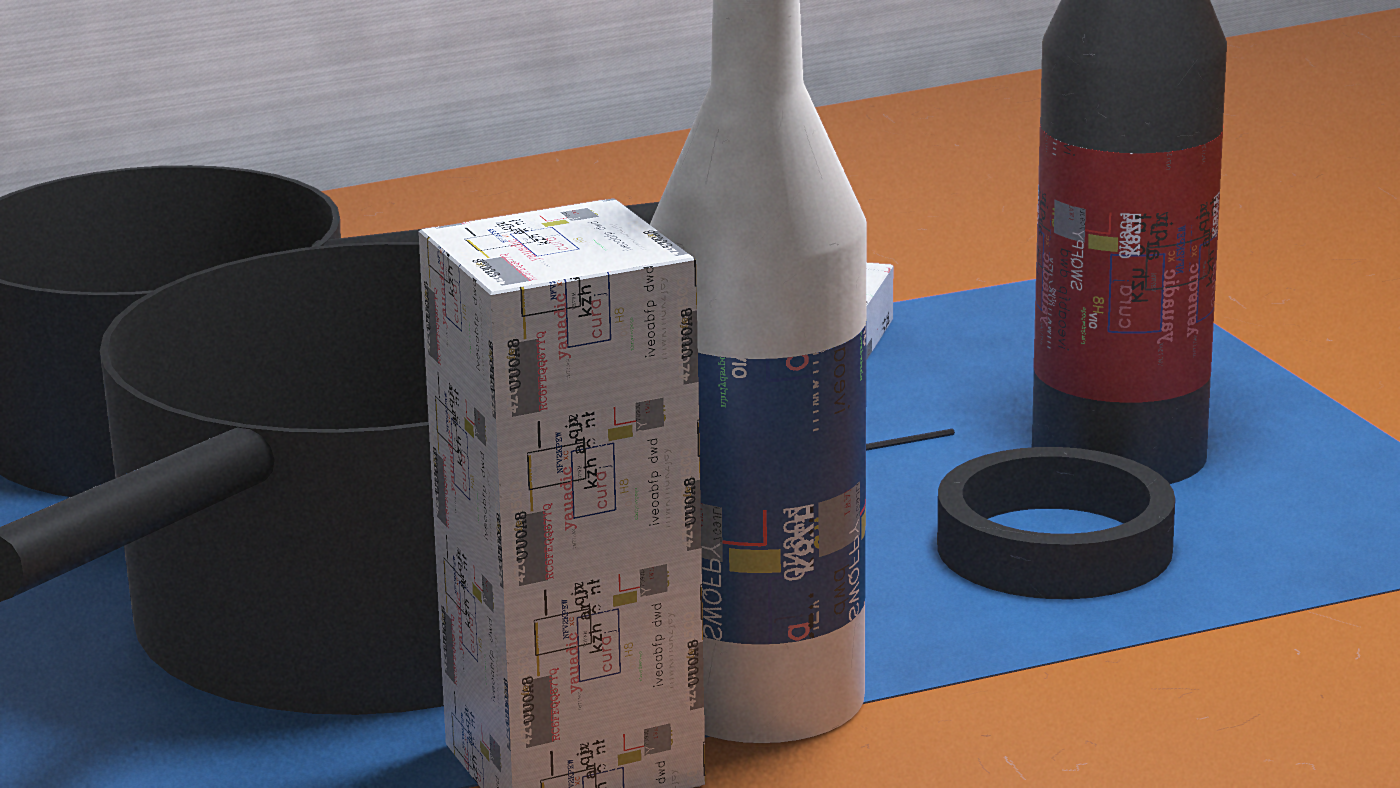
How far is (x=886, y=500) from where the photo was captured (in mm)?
1344

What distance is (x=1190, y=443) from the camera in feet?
4.44

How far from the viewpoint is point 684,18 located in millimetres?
1882

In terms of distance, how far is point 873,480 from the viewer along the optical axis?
1364 millimetres

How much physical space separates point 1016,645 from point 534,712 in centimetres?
22.5

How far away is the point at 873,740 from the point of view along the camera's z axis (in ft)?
3.78

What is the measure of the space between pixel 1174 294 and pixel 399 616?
0.37 metres

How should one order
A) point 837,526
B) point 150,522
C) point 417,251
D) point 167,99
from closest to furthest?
1. point 150,522
2. point 837,526
3. point 417,251
4. point 167,99

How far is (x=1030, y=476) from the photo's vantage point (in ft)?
4.36

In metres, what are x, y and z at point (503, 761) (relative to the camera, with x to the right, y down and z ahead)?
(-0.068, 0.126, 1.092)

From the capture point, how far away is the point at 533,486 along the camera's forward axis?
1.05 metres

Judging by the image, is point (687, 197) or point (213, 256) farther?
point (213, 256)

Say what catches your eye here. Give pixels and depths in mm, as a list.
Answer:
- box (566,498): 1057 mm

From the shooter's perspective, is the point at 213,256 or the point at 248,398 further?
the point at 213,256

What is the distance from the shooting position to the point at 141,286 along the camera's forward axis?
149.0 cm

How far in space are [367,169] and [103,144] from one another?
0.16 m

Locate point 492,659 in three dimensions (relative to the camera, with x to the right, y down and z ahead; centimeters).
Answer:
(-7.1, 9.1, 108.4)

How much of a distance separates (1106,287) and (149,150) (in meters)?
0.65
